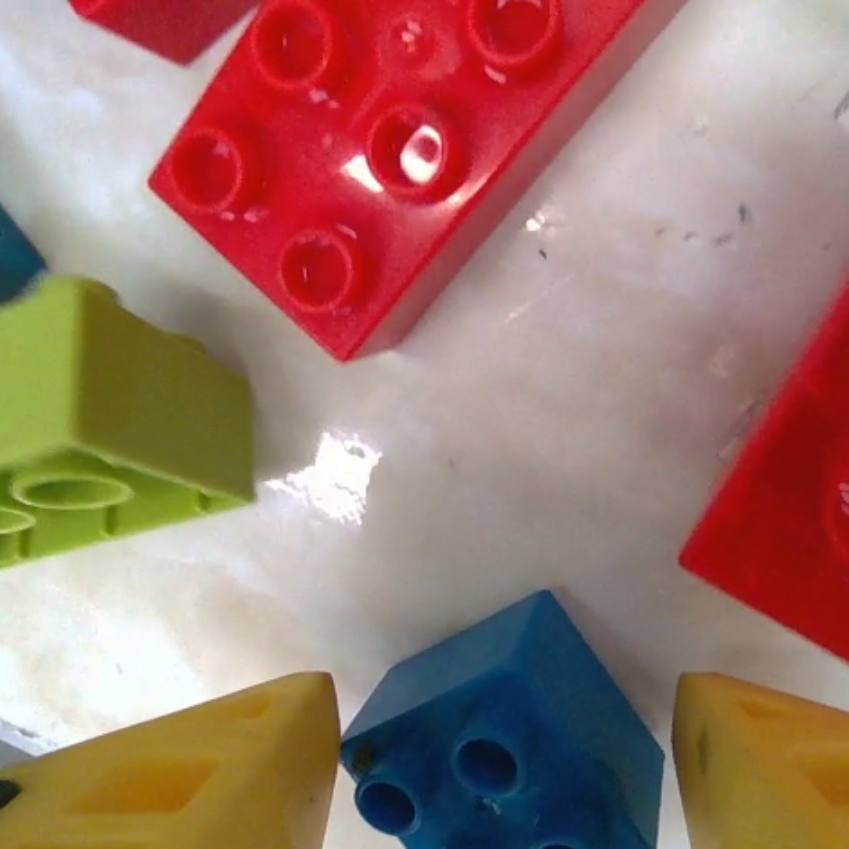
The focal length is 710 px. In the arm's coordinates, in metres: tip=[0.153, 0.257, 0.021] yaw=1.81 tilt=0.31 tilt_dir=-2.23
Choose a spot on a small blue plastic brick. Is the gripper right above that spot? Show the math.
Small blue plastic brick: pixel (512, 705)
Going straight down, the gripper lands at: (508, 708)
Offset right in the picture ≈ 0.002 m
Offset up in the picture ≈ 0.005 m
Picture right, in the arm's axes = (cos(yaw), sin(yaw)) = (cos(1.81), sin(1.81)) = (-0.237, 0.972)
Picture up, in the arm's axes = (-sin(yaw), cos(yaw)) = (-0.972, -0.237)
Move = offset right * picture right + offset up * picture up = 0.002 * (-0.237, 0.972) + 0.005 * (-0.972, -0.237) = (-0.005, 0.001) m
Target = tip + move = (0.153, 0.257) + (-0.005, 0.001) = (0.148, 0.258) m
Length of the move = sqrt((-0.005)^2 + 0.001^2) = 0.005 m
Lined up (within 0.02 m)? 0.005 < 0.02, so yes
